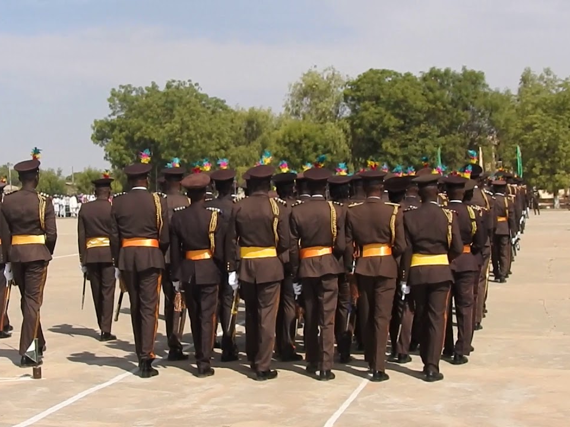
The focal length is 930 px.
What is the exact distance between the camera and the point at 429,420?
7666 mm

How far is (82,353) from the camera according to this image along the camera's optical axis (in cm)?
1098

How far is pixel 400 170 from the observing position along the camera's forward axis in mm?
12974

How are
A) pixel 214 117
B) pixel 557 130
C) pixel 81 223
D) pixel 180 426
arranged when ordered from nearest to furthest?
pixel 180 426 → pixel 81 223 → pixel 557 130 → pixel 214 117

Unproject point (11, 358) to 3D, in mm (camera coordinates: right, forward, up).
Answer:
(-3167, 10671, -1682)

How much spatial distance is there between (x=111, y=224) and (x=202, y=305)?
50.8 inches

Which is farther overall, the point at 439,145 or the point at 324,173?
the point at 439,145

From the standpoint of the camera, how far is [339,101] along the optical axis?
7716 centimetres

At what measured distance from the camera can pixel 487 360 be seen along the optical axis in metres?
10.2

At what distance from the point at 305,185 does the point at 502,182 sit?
6652 mm

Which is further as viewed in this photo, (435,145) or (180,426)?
(435,145)

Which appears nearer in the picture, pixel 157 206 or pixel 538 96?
pixel 157 206

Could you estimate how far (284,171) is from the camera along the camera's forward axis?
1115cm

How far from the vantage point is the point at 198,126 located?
250 ft

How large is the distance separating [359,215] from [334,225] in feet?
0.89

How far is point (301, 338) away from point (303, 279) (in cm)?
255

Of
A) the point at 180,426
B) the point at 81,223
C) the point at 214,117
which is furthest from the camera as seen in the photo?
the point at 214,117

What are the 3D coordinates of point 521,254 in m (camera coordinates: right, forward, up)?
(6.26, 24.75, -1.08)

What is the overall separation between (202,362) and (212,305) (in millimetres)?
589

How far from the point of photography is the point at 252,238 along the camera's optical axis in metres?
9.35

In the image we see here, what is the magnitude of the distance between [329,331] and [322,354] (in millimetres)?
246

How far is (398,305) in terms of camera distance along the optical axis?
10.6 m

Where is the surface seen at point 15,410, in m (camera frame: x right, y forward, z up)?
(-2.37, 8.08, -1.73)
